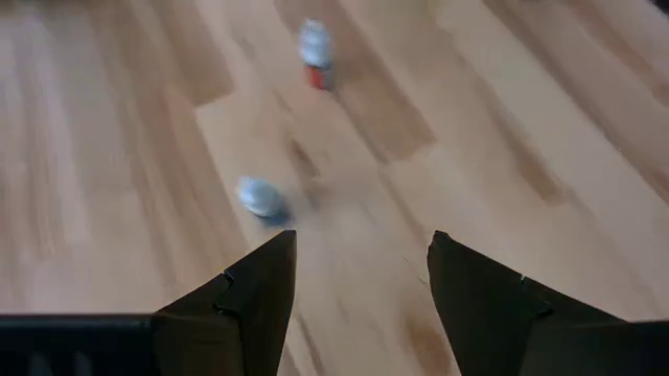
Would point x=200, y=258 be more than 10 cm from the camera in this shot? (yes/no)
Yes.

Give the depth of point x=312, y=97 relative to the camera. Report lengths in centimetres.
22.8

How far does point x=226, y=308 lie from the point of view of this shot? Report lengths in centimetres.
6.0

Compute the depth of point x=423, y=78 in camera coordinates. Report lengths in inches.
8.9

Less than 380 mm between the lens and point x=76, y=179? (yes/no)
Yes.

